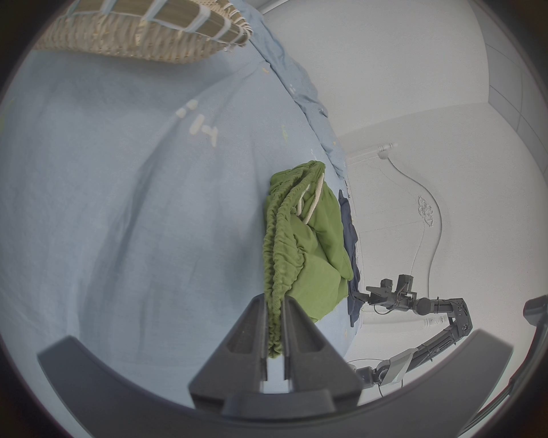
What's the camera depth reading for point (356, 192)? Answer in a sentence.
The range from the camera to point (356, 192) is 111.2 centimetres.
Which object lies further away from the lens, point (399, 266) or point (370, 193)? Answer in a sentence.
When point (399, 266) and point (370, 193) are compared by camera distance, the farther is point (370, 193).
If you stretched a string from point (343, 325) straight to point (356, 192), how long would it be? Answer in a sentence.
The real-world distance between point (343, 325) and point (356, 192) is approximately 101.4 centimetres.
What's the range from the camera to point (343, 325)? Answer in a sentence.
Point (343, 325) appears at a camera distance of 40.5 centimetres.
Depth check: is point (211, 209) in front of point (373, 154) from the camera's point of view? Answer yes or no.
yes
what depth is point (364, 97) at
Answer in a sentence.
The z-distance from the camera to point (364, 97) is 111.7 centimetres.
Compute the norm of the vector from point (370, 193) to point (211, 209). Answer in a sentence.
Going straight from point (370, 193) to point (211, 209) covers 123.7 centimetres.
